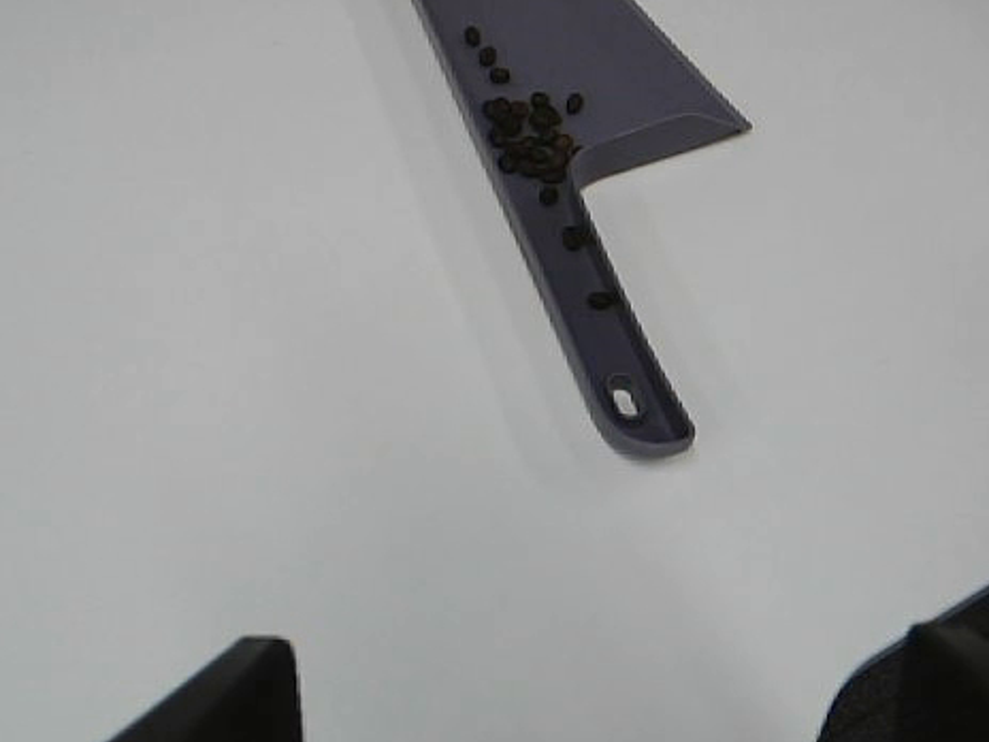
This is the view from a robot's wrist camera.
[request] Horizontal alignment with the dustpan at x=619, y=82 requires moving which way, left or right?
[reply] right
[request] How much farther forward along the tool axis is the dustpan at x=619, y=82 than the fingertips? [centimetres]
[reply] 37.4
